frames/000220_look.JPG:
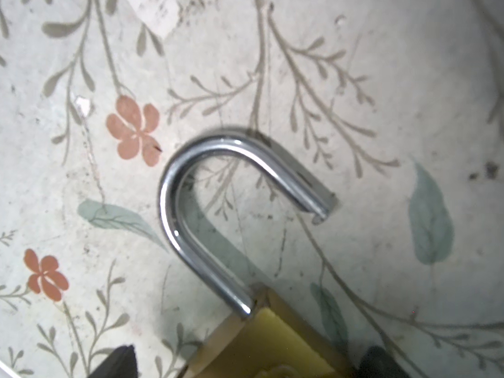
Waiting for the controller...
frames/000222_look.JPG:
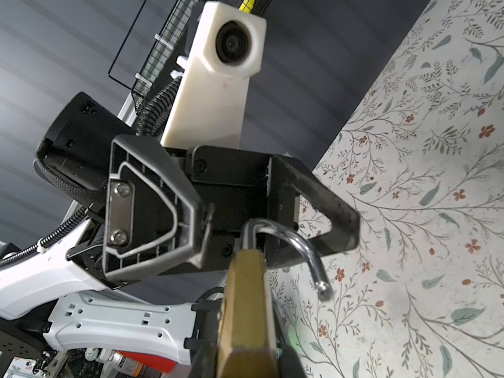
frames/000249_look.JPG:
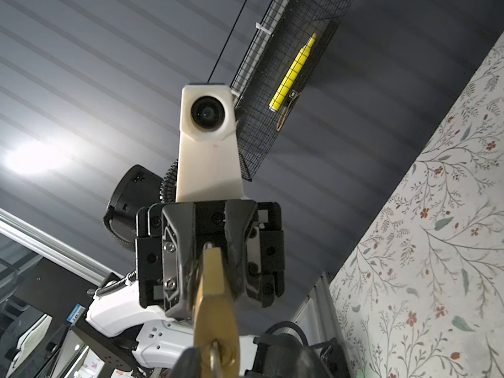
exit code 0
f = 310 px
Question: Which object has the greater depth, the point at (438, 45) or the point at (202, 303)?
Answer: point at (438, 45)

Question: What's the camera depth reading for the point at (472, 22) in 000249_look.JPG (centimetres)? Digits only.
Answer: 58.8

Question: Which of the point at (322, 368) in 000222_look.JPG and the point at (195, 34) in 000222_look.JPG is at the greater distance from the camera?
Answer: point at (322, 368) in 000222_look.JPG

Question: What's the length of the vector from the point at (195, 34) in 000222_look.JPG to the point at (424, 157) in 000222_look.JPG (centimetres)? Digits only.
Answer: 37.2

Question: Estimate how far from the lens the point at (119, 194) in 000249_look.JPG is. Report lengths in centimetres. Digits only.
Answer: 27.0

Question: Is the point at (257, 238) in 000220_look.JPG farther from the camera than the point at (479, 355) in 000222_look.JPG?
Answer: no

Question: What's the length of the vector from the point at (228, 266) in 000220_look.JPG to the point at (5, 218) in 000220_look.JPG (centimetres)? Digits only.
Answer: 8.0

